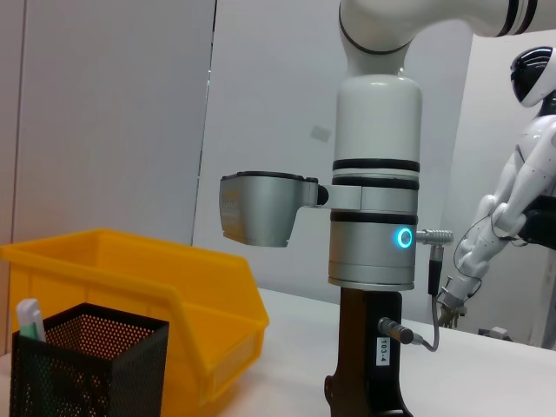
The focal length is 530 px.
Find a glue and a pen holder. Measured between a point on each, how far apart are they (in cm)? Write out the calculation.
Glue: at (30, 316), depth ≈ 32.9 cm
Pen holder: at (87, 364), depth ≈ 31.2 cm
Difference across the image ≈ 4.7 cm
Depth difference = 32.9 - 31.2 = 1.7 cm
Straight-line distance = √(difference across the image² + depth difference²) = √(4.7² + 1.7²) = 5.0 cm
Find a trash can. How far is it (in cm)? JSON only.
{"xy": [131, 286], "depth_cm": 42.9}
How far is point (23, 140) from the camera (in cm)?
51.1
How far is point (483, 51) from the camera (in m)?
2.41
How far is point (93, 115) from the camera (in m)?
0.60
